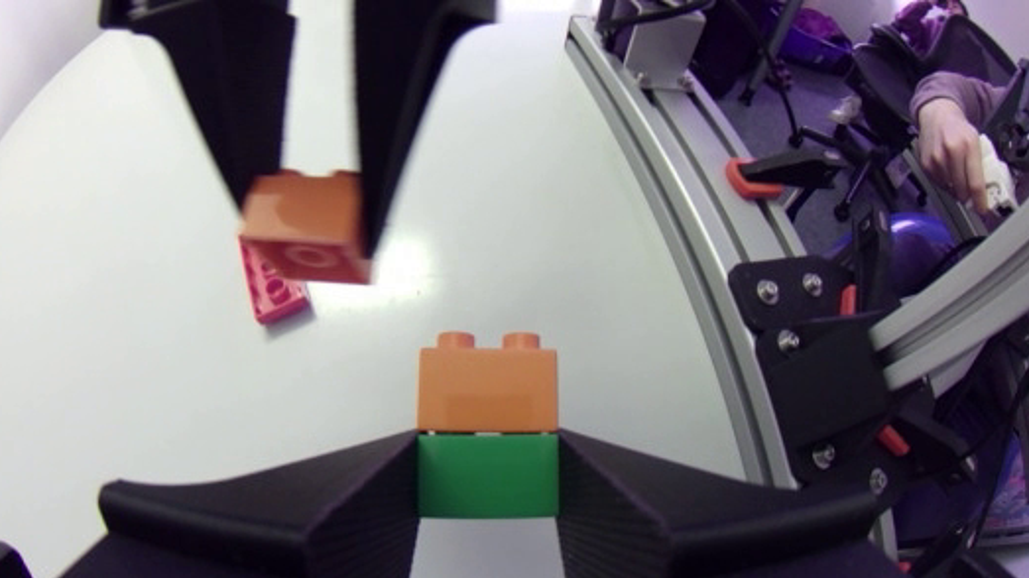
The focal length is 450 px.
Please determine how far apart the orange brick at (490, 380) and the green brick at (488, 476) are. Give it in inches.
0.9 inches.
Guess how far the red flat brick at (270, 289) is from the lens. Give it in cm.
23.1 centimetres.
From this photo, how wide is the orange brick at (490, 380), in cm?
1.9 centimetres.
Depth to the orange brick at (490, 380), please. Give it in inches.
4.1 inches.
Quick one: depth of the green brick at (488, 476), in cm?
9.7 centimetres.
